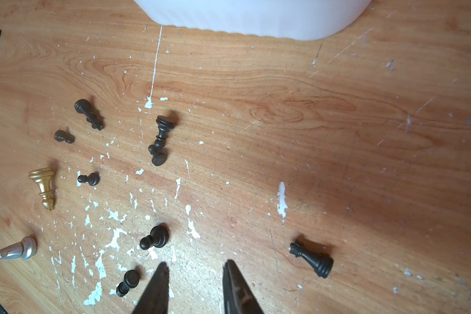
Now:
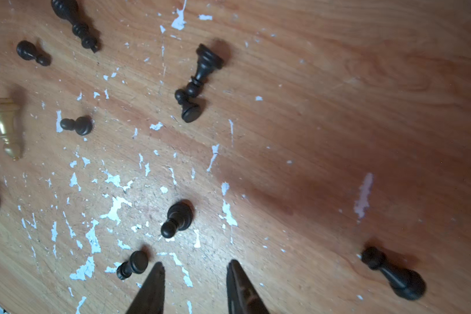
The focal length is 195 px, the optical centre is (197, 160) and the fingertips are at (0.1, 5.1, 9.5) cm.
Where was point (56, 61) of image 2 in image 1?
[77, 139]
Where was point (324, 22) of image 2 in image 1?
[231, 90]
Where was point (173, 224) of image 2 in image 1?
[148, 239]
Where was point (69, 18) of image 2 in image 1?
[84, 112]
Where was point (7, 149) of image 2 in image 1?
[44, 203]
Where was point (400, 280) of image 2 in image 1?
[315, 261]
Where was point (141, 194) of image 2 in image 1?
[132, 224]
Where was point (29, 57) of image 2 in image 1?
[61, 139]
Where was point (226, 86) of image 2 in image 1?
[180, 138]
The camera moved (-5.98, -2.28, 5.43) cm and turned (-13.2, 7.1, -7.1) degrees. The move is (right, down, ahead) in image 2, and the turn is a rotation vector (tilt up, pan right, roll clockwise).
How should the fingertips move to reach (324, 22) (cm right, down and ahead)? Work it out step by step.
In image 1: (231, 90)
Lens distortion: small
Without the rotation = (231, 90) rotated by (13.2, -7.1, 7.1) degrees = (221, 40)
Shift in x = 221 - 324 = -103 px
Pixels from centre = 221 - 197 = 24 px
Depth = (focal length * move right - pixels from centre * move ahead) / shift = (195 * (-5.98) - 24 * 5.43) / (-103) = (-1166.1 - 130.32) / (-103) = -1296.42 / (-103) = 12.6 cm
Right of the camera ~ 8.2 cm
Down from the camera ~ -8.3 cm
Offset = (right, down, depth) - fingertips = (8.2, -8.3, 12.6) - (0.1, 5.1, 9.5) = (8.1, -13.4, 3.1) cm
Between the fingers? no
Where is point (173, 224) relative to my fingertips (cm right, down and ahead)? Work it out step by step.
In image 1: (148, 239)
Lens distortion: small
Without the rotation = (148, 239) rotated by (13.2, -7.1, 7.1) degrees = (119, 185)
Shift in x = 119 - 173 = -54 px
Pixels from centre = 119 - 197 = -78 px
Depth = (focal length * move right - pixels from centre * move ahead) / shift = (195 * (-5.98) - (-78) * 5.43) / (-54) = (-1166.1 - (-423.54)) / (-54) = -742.56 / (-54) = 13.8 cm
Right of the camera ~ -1.7 cm
Down from the camera ~ 4.2 cm
Offset = (right, down, depth) - fingertips = (-1.7, 4.2, 13.8) - (0.1, 5.1, 9.5) = (-1.8, -0.9, 4.3) cm
Between the fingers? no
